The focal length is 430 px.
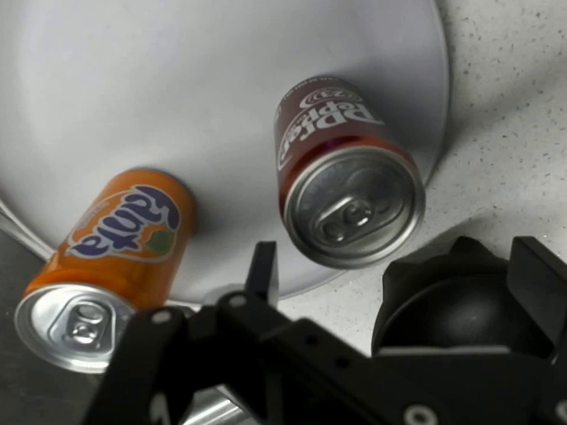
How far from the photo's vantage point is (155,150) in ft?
0.852

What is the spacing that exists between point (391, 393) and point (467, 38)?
218 mm

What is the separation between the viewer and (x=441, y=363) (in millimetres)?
89

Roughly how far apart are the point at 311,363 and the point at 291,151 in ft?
0.336

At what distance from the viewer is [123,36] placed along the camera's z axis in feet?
0.749

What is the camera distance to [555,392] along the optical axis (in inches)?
2.75

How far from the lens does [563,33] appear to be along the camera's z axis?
0.228m

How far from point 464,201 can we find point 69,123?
24.7cm

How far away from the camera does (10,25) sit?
22.3 centimetres

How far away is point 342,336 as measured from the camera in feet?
1.128

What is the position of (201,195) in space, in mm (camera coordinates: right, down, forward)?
(-51, -11, 274)

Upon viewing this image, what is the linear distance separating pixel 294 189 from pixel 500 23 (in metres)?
0.163

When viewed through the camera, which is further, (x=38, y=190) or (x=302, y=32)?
(x=38, y=190)

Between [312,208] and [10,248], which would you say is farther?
[10,248]

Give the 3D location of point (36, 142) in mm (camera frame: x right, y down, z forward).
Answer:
(-140, -40, 256)

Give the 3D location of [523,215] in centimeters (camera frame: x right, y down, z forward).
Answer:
(16.6, 0.2, 28.8)

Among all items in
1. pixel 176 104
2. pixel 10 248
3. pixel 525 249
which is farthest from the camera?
pixel 10 248

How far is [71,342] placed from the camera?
7.66 inches

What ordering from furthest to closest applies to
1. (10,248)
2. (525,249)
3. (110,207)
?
(10,248), (110,207), (525,249)

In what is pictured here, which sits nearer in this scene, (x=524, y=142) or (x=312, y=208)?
(x=312, y=208)

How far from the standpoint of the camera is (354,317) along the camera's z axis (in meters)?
0.335

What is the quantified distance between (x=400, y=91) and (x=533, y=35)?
7.9 cm

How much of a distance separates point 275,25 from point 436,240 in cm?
17.8
